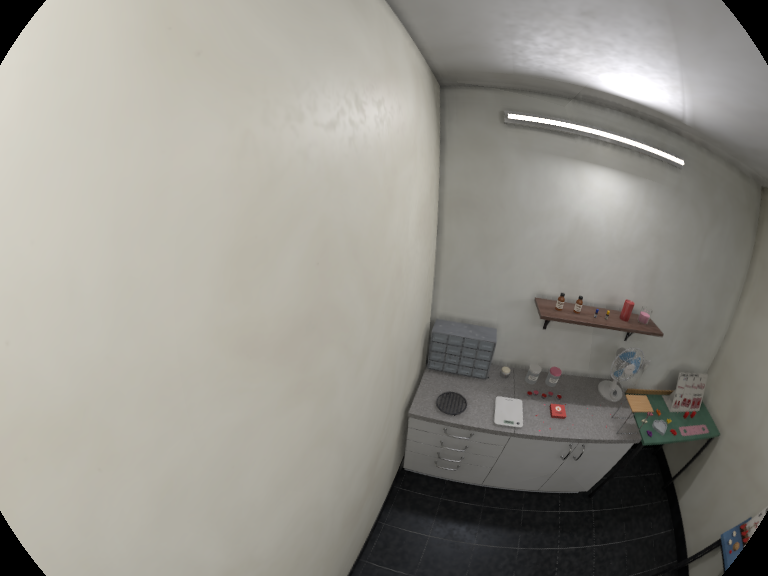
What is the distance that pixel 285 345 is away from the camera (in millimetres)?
385

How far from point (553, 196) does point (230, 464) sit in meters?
1.644

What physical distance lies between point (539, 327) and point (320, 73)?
171.2cm

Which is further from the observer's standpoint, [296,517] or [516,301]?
[516,301]

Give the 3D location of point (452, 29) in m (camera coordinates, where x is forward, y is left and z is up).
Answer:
(0.575, -0.229, 0.863)

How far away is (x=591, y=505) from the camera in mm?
1147

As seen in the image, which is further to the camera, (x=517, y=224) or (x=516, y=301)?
(x=516, y=301)

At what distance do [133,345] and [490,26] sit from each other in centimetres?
110.8

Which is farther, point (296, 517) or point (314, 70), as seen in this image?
point (296, 517)

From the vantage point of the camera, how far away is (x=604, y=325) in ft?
3.632

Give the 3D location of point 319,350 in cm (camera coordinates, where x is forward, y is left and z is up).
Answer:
(48.4, 12.1, -11.7)

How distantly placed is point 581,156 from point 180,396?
5.701ft

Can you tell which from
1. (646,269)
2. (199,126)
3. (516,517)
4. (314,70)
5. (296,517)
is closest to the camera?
(199,126)

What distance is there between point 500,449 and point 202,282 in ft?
5.471

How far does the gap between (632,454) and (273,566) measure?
206.6 cm

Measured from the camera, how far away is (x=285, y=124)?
0.299 meters

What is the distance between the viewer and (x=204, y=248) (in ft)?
0.757

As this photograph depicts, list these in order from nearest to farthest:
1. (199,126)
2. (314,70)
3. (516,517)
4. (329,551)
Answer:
(199,126) → (314,70) → (329,551) → (516,517)

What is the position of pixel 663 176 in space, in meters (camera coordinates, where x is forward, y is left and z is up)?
(0.839, -1.626, 0.649)

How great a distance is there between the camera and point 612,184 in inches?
40.21

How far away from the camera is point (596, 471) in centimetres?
109.4

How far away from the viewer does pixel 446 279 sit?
1618 millimetres

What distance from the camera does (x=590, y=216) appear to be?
1146mm
